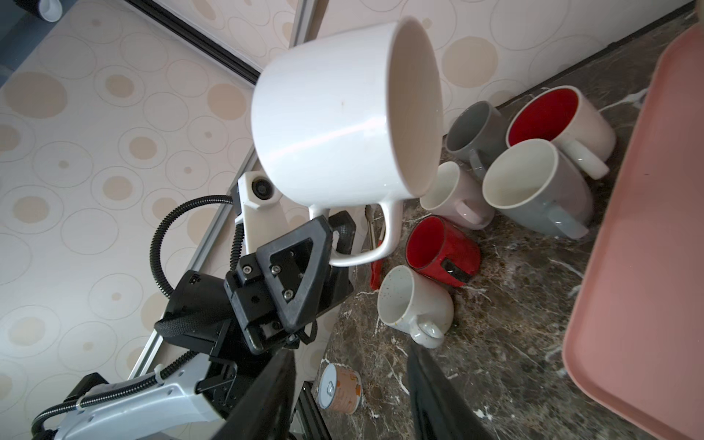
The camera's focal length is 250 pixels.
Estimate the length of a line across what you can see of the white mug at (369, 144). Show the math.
True size ≈ 10.8 cm
Edges: (264, 169), (441, 127)
Size in the image = sqrt((441 - 264)^2 + (169 - 127)^2) = 182 px
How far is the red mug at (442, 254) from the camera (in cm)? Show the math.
True size ≈ 8.2 cm
Edges: (426, 276), (460, 231)
Size in the image = sqrt((460 - 426)^2 + (276 - 231)^2) = 56 px
Distance = focal length * true size / size in the image = 250 * 8.2 / 56 = 36.6 cm
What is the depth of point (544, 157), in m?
0.28
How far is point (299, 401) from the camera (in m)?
0.71
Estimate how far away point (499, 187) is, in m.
0.31
